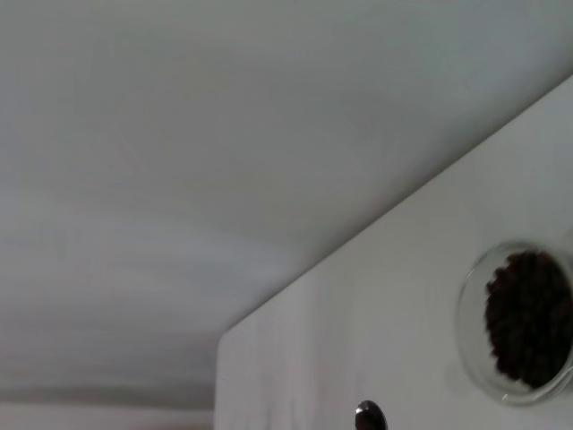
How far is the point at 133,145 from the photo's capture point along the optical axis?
452mm

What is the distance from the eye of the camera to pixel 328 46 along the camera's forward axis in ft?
1.190

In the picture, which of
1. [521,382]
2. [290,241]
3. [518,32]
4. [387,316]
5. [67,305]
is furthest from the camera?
[67,305]

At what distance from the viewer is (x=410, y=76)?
39.2 cm

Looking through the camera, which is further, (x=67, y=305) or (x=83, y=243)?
(x=67, y=305)

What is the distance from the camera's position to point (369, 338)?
1.729 ft

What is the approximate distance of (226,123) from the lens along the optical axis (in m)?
0.431

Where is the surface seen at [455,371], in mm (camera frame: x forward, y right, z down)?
(412, 123, 117)

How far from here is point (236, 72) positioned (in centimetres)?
38.1

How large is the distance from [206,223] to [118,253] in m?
0.129

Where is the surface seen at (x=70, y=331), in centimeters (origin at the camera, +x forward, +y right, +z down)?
(89.0, -36.2, 18.7)

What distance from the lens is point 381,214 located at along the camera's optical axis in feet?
1.896

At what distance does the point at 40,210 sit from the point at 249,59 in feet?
0.962

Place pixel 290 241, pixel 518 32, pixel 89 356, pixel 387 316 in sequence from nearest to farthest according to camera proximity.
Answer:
pixel 518 32 → pixel 387 316 → pixel 290 241 → pixel 89 356

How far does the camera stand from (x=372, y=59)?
375 millimetres

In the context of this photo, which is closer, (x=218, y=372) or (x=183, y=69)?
(x=183, y=69)

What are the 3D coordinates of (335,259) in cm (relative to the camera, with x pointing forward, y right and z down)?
(61.6, 4.8, 4.9)

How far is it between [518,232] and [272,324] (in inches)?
17.06

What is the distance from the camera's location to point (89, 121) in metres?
0.422

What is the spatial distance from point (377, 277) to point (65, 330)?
0.584 m

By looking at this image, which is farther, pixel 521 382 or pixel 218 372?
pixel 218 372

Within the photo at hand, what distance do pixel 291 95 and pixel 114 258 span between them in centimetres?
35.4

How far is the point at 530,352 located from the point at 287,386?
44.0 cm
